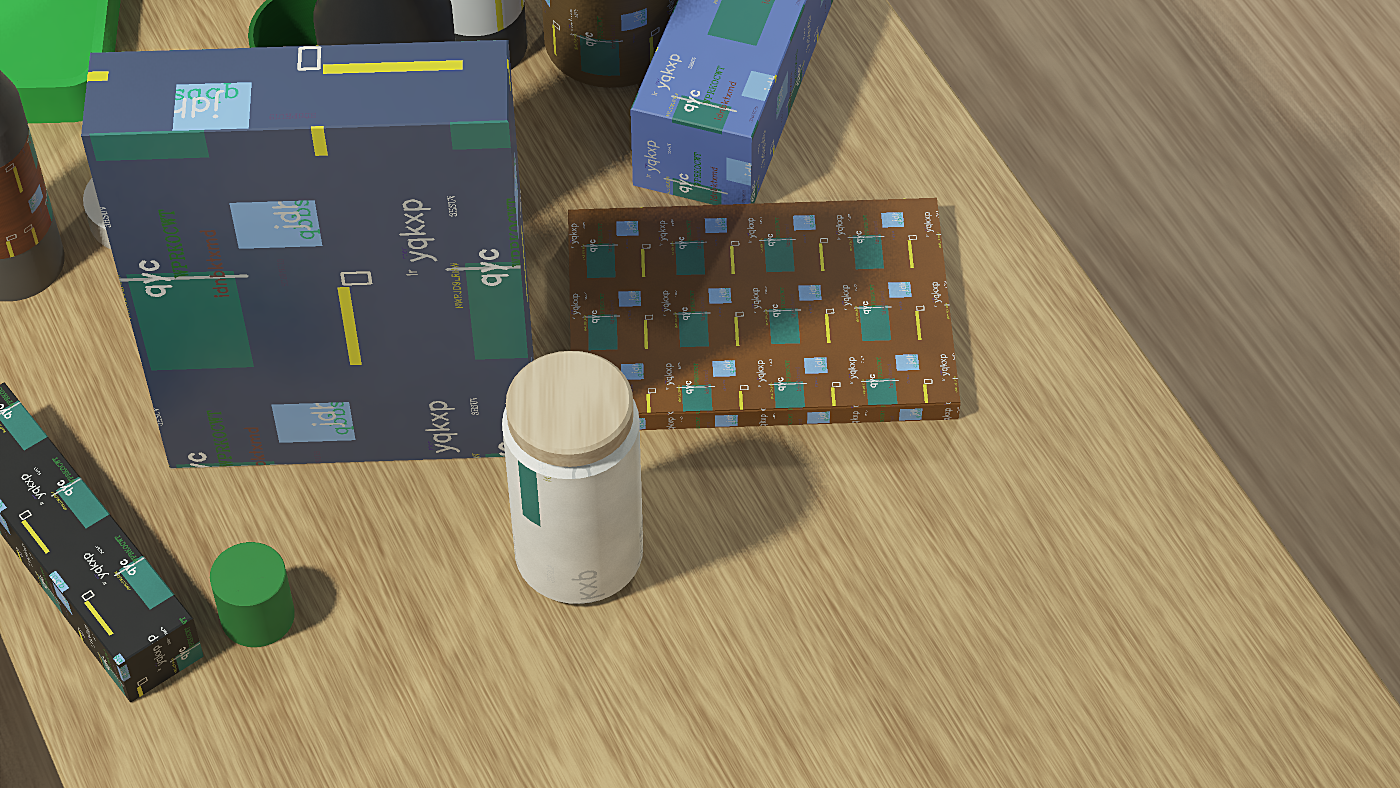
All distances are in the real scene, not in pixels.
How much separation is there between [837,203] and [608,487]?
31.1 centimetres

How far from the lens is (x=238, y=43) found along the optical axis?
5.986 feet

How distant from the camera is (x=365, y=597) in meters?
1.587

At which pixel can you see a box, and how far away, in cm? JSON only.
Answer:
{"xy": [316, 246], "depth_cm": 147.9}

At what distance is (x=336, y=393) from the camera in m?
1.584

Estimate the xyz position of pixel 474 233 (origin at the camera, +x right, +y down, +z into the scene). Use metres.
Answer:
(-0.115, -0.082, 1.476)

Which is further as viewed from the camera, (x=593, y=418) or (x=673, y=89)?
(x=673, y=89)

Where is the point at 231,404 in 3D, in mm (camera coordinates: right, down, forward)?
(-257, 6, 1588)

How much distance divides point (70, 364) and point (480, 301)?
296 mm

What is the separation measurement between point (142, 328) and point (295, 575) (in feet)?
0.545

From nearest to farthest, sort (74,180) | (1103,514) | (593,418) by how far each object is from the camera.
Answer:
1. (593,418)
2. (1103,514)
3. (74,180)

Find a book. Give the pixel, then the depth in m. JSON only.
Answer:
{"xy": [768, 311], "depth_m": 1.681}

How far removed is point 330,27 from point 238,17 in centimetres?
29.0

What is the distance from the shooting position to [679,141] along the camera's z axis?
170.9 cm

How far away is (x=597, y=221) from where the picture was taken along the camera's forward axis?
1720 millimetres

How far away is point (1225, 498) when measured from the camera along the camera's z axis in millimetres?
1624

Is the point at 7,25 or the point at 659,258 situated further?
the point at 7,25

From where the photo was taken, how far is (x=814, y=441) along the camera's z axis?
164.7 centimetres

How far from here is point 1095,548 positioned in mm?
1605
